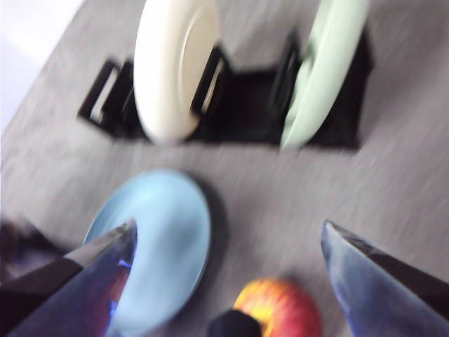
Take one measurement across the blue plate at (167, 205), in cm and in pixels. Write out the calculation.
Real span ~ 18.8 cm
Edge pixels: (133, 179), (173, 315)
Span in the image = sqrt((173 - 133)**2 + (315 - 179)**2) = 142 px
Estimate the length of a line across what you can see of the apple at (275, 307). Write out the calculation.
Real span ~ 6.7 cm
Edge pixels: (233, 307), (316, 307)
Span in the image = 316 - 233 = 83 px
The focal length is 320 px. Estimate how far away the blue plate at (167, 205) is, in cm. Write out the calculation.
Depth = focal length * real span / span in the image = 320 * 18.8 / 142 = 42.4 cm
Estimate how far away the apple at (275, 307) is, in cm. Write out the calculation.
Depth = focal length * real span / span in the image = 320 * 6.7 / 83 = 25.8 cm
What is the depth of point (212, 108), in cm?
41.7
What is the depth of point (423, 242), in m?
0.269
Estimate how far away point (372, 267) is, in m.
0.093
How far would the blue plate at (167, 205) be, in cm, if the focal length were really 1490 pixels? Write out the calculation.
Depth = focal length * real span / span in the image = 1490 * 18.8 / 142 = 197.3 cm
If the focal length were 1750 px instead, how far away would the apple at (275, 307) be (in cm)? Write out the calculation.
Depth = focal length * real span / span in the image = 1750 * 6.7 / 83 = 141.3 cm
